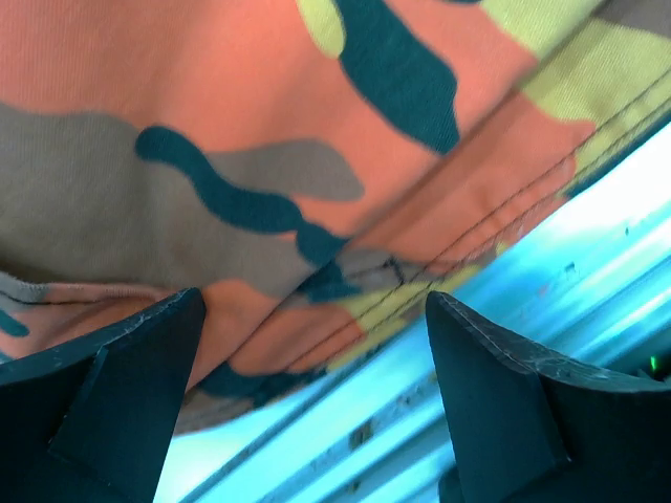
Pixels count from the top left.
So how far is the spot at pixel (311, 359) from the trousers @ (315, 157)? No need to be exact. Answer: 77 mm or so.
Judging from the image, how far is the spot at pixel (663, 221) from the spot at pixel (557, 238)? No need to be exact. Answer: About 32 mm apart.
Okay, the spot at pixel (311, 359) versus the trousers @ (315, 157): which one's closer to the camera? Answer: The trousers @ (315, 157) are closest.
